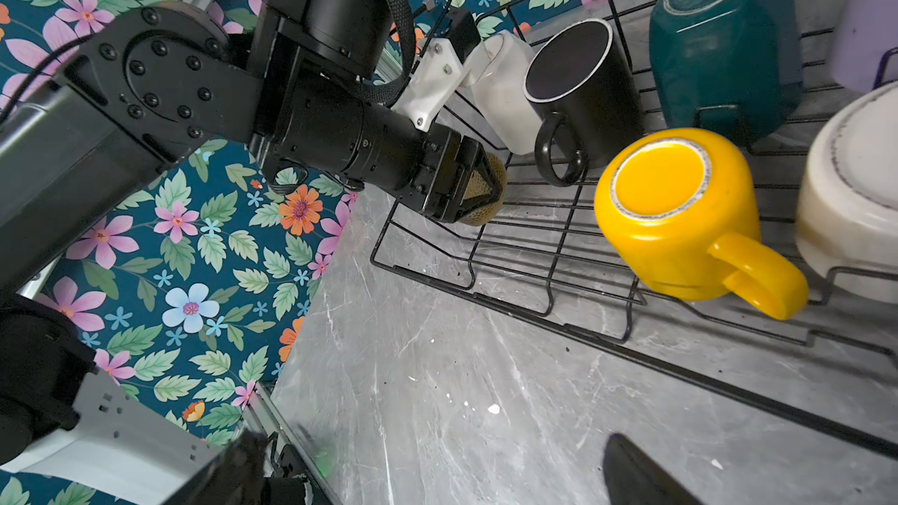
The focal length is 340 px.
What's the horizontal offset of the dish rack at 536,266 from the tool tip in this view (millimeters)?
It's 125 millimeters to the right.
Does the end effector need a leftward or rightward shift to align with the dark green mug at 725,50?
My answer: right.
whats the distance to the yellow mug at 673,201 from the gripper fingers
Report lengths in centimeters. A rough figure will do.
19 centimeters away.
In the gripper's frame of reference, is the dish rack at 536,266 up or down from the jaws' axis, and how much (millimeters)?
In the end effector's frame, the vertical correction needed to align with the dish rack at 536,266 is 97 millimeters down.
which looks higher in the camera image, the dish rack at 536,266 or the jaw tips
In the camera image, the dish rack at 536,266 appears higher than the jaw tips.
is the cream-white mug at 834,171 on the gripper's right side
yes
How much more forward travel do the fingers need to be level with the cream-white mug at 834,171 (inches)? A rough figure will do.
About 4 inches along the axis.
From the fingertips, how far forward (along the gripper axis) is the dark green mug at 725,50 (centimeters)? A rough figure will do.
Estimated 18 centimeters.
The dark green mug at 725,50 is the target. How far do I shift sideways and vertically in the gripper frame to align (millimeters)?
In gripper coordinates, pointing the fingers straight at the dark green mug at 725,50 calls for a shift of 186 millimeters to the right and 97 millimeters up.
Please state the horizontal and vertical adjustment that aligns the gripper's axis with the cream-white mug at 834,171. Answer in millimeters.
It's 197 millimeters to the right and 46 millimeters up in the gripper's frame.
